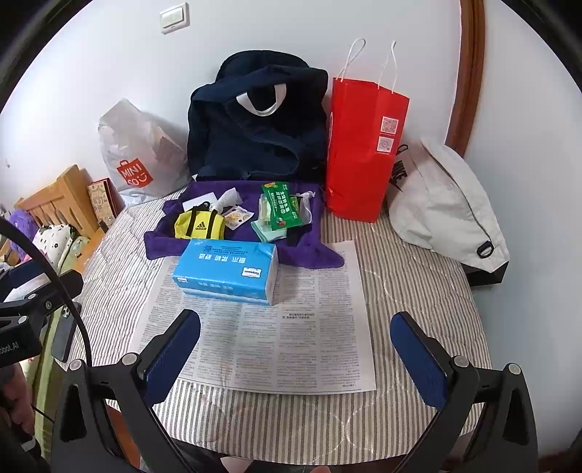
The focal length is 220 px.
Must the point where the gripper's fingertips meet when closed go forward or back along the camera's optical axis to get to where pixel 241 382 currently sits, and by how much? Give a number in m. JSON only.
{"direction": "forward", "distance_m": 0.124}

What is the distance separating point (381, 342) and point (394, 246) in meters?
0.205

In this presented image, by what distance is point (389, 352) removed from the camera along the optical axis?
280 millimetres

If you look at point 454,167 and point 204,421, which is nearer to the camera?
point 204,421

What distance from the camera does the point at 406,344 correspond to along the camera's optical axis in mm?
87

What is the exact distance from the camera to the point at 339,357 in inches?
10.91

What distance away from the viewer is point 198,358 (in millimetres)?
273

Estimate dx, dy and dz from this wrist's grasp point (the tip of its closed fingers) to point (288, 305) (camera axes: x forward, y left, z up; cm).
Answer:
(21.1, 1.1, -5.3)

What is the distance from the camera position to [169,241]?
0.391 meters

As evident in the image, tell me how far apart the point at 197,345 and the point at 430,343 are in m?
0.313

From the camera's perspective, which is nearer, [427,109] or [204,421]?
[204,421]

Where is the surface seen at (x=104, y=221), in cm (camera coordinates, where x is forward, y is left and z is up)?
(66.4, 77.9, 10.7)

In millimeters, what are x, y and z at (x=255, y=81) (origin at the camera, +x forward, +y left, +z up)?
(345, 78, 325)

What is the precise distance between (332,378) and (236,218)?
36.0cm

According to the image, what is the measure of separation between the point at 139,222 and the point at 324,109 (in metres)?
0.572

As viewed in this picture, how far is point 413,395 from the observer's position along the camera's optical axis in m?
0.230

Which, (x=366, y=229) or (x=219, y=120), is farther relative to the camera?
(x=219, y=120)

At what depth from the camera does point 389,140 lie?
0.325 meters

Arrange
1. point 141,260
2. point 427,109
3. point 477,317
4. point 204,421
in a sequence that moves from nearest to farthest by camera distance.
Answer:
point 204,421
point 477,317
point 141,260
point 427,109

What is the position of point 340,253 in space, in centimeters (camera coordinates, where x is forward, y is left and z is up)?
(40.3, -8.3, -1.1)

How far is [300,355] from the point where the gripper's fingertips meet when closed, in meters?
0.189

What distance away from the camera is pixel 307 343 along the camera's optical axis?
29.5 cm

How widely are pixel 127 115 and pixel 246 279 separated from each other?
1.538 feet

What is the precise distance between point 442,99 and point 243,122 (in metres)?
0.557

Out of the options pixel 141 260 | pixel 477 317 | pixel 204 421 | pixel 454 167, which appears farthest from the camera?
pixel 141 260

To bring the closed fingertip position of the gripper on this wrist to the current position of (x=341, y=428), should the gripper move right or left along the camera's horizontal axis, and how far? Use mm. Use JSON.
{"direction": "right", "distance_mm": 58}

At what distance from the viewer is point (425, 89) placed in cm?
42.5
